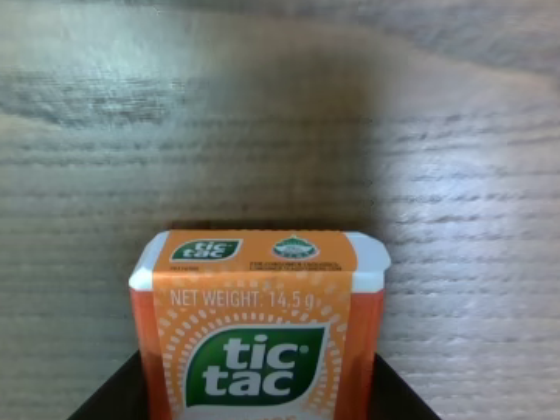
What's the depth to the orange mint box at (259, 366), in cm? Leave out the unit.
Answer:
8.1
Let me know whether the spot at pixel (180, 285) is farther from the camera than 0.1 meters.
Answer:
No.
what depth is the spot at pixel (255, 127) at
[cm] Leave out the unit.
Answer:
8.9
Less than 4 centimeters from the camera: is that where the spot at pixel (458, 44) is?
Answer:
No.
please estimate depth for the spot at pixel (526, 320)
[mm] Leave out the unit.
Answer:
106
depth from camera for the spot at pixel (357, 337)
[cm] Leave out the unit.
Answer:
8.1
